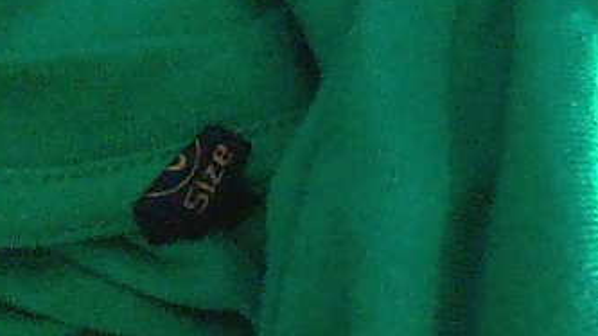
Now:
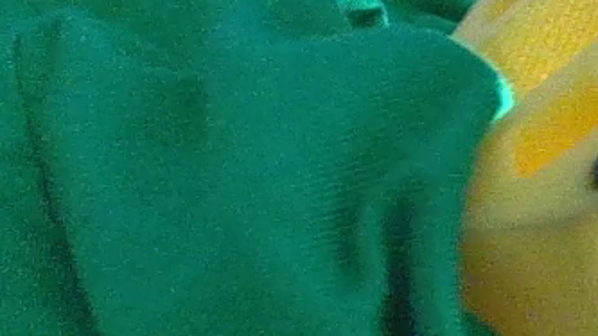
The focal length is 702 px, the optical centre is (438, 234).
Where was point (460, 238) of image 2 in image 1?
moved
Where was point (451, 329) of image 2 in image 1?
moved
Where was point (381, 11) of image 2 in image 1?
out of view
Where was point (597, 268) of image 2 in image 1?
moved
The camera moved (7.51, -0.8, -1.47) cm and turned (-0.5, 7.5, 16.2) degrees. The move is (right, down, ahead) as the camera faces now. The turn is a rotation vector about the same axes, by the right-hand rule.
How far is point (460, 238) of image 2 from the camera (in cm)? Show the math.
Same point in image 1: it moved, so can't triangulate
Depth ≈ 6.2 cm
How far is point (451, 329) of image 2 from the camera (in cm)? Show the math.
Same point in image 1: it moved, so can't triangulate
Depth ≈ 5.9 cm
